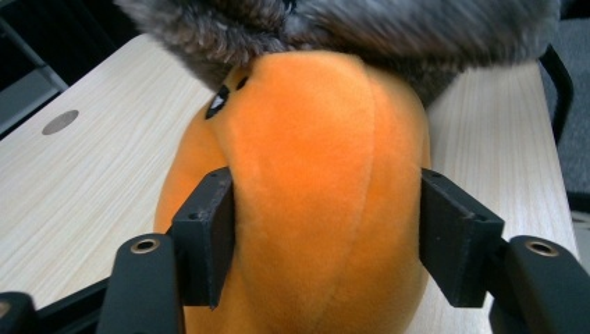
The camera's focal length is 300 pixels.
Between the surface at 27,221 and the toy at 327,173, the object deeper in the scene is the surface at 27,221.
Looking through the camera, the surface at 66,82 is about 1672 millimetres away.
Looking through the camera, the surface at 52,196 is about 285 millimetres away.
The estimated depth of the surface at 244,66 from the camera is 96 millimetres.
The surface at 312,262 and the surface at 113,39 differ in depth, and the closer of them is the surface at 312,262.
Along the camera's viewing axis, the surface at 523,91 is 218 millimetres out.
